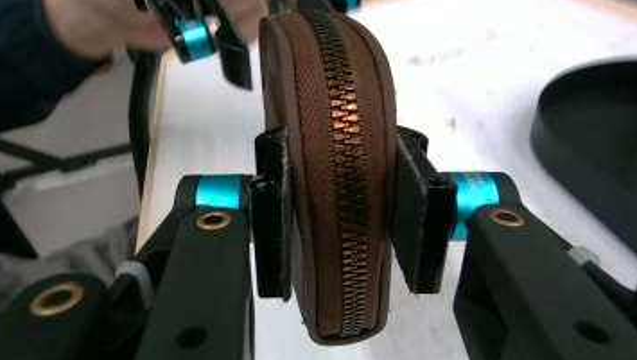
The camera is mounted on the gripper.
* **closer: the pouch at (331, 128) or pixel (103, 138):** the pouch at (331, 128)
* **pixel (562, 262) distance from lens:** 2.5 inches
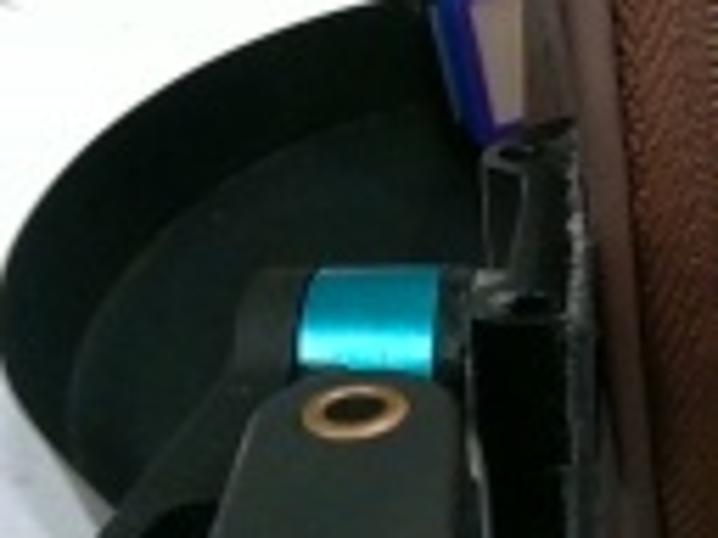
* **closer: pixel (109, 182) or pixel (687, 254):** pixel (687, 254)
* **pixel (75, 350) distance from lens:** 10.1 inches
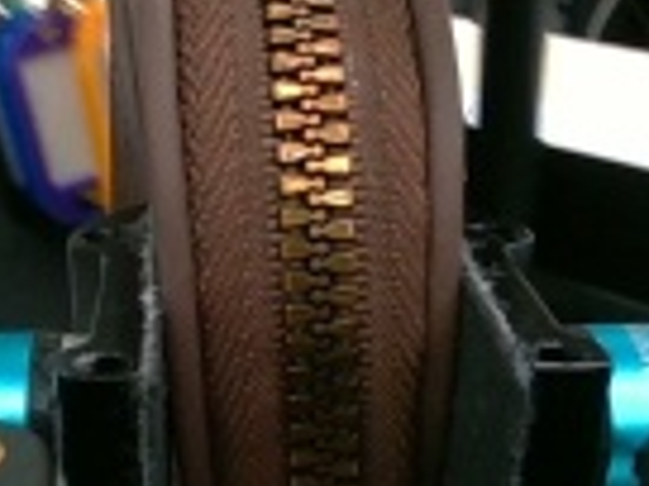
* **the zipper at (298, 140) distance from lens:** 3.6 inches
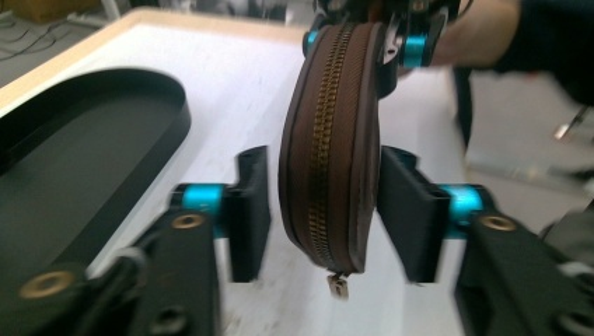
* **the pouch at (329, 140) distance from lens:** 3.4 inches
